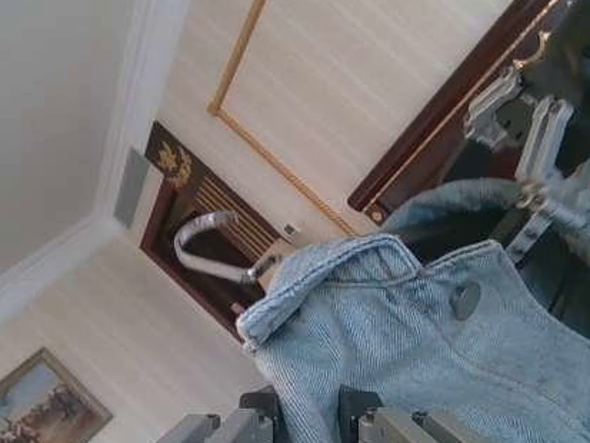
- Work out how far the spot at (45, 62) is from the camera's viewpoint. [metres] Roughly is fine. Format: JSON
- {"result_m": 2.4}
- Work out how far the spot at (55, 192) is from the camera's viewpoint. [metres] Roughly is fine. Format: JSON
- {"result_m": 3.3}
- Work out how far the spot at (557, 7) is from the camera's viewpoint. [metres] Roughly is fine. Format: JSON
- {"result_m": 1.7}
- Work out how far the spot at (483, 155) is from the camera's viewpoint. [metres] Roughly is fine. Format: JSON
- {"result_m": 0.4}
